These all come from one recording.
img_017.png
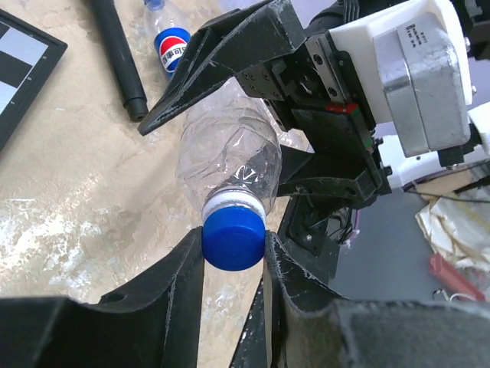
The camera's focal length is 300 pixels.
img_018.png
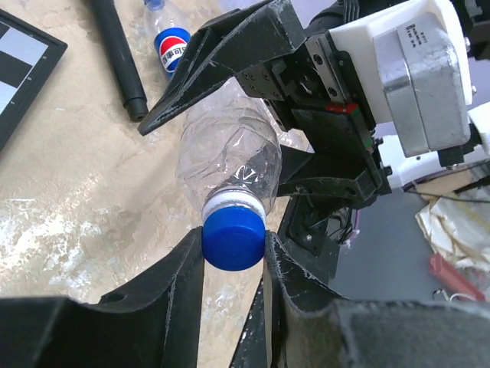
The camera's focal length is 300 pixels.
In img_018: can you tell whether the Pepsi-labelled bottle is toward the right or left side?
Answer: left
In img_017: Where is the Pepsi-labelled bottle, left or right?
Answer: left
